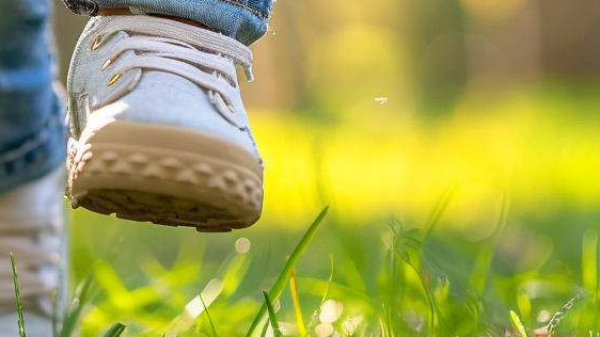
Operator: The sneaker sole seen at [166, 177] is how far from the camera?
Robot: ~670 mm
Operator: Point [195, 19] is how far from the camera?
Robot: ~718 mm
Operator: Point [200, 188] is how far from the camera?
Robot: ~672 mm
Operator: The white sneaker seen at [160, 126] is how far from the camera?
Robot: ~673 mm
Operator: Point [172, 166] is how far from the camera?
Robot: ~670 mm
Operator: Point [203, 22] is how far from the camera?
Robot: ~719 mm
